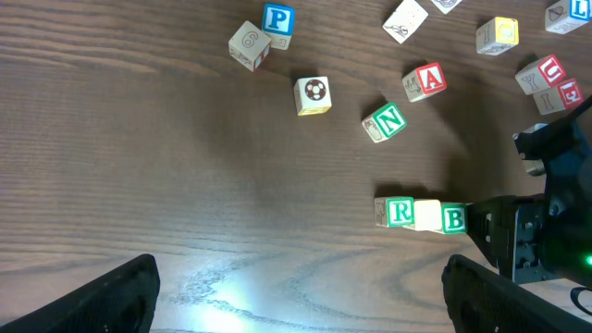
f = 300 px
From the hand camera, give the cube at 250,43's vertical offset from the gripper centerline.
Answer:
0.052 m up
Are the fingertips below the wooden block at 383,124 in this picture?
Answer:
Yes
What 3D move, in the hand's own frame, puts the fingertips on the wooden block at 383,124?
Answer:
0.087 m to the right, 0.023 m down and 0.222 m forward
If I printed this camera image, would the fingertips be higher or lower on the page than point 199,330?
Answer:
Higher
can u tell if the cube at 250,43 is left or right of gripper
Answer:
Left
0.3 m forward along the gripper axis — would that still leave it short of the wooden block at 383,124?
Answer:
No
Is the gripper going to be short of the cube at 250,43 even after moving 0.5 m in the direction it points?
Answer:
No
